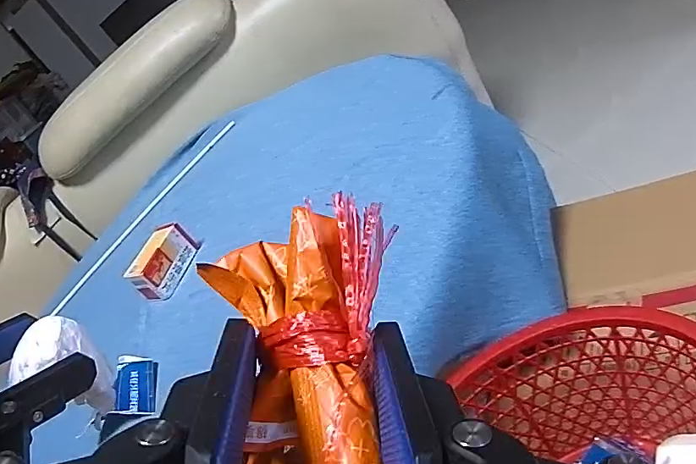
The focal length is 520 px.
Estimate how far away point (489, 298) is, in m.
0.348
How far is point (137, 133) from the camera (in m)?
1.033
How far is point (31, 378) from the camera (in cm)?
18.2
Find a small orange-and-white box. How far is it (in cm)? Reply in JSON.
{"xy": [168, 254], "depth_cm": 59.9}
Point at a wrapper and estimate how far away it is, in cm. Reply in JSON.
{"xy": [304, 292], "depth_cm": 12.6}
